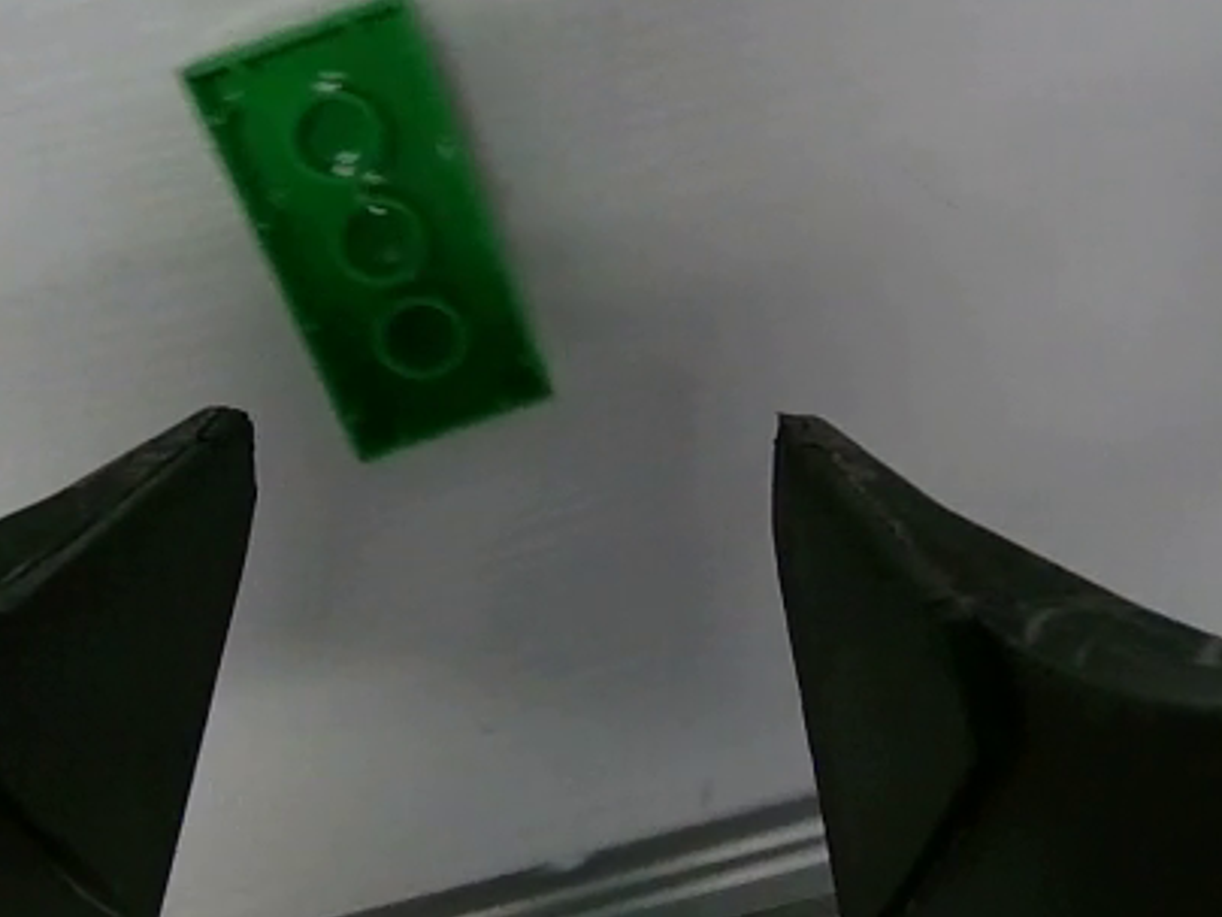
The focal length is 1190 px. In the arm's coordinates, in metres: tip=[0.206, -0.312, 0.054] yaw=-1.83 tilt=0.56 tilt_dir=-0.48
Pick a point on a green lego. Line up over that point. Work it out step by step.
Green lego: at (367, 264)
Going straight down, the gripper lands at: (486, 343)
Offset right in the picture ~ -0.017 m
Offset up in the picture ~ 0.014 m
Picture right, in the arm's axes = (cos(yaw), sin(yaw)) = (cos(-1.83), sin(-1.83)) = (-0.256, -0.967)
Picture up, in the arm's axes = (-sin(yaw), cos(yaw)) = (0.967, -0.256)
Move = offset right * picture right + offset up * picture up = -0.017 * (-0.256, -0.967) + 0.014 * (0.967, -0.256) = (0.018, 0.013) m
Target = tip + move = (0.206, -0.312) + (0.018, 0.013) = (0.224, -0.299) m
Distance to move = sqrt(0.018**2 + 0.013**2) = 0.022 m
Already lined up (within 0.02 m)? 0.022 >= 0.02, so no
